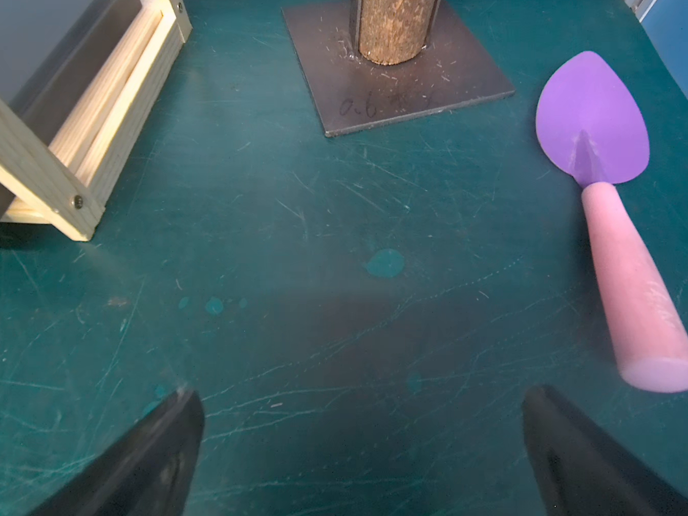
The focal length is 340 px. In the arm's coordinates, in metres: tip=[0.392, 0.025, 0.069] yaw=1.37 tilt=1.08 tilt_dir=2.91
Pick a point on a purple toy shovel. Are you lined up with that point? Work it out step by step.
Purple toy shovel: pixel (608, 231)
Going straight down, the gripper lands at: (348, 435)
Offset right in the image: about 0.133 m
Offset up in the image: about 0.085 m
Image right, in the arm's axes = (cos(yaw), sin(yaw)) = (cos(1.37), sin(1.37)) = (0.199, 0.980)
Image up, in the arm's axes = (-sin(yaw), cos(yaw)) = (-0.980, 0.199)
Move = offset right * image right + offset up * image up = 0.133 * (0.199, 0.980) + 0.085 * (-0.980, 0.199) = (-0.057, 0.147) m
Target = tip + move = (0.392, 0.025) + (-0.057, 0.147) = (0.335, 0.172) m
Distance to move = sqrt((-0.057)^2 + 0.147^2) = 0.158 m
Lined up (within 0.02 m)? 0.158 >= 0.02, so no
